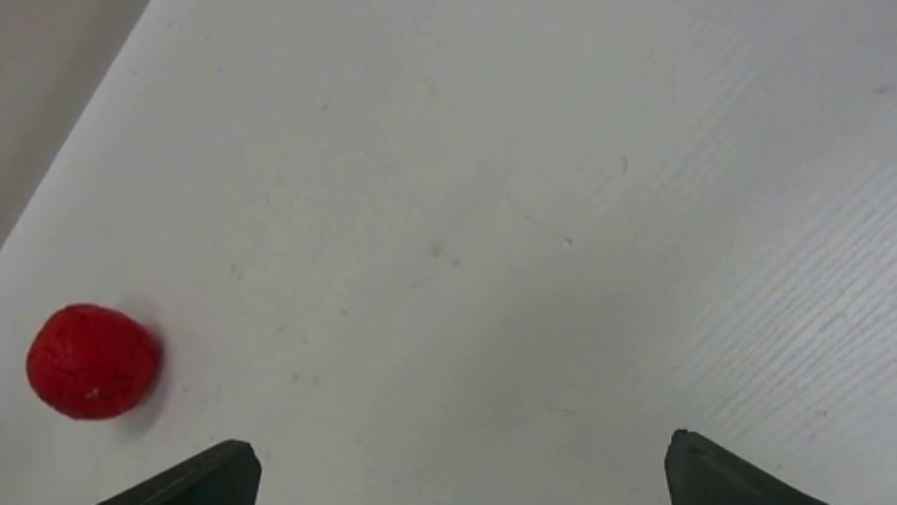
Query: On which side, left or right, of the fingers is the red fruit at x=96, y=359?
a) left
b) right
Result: a)
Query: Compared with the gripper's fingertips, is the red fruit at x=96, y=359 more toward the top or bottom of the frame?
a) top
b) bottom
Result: a)
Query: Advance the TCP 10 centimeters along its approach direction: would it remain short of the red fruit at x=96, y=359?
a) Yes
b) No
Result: a)
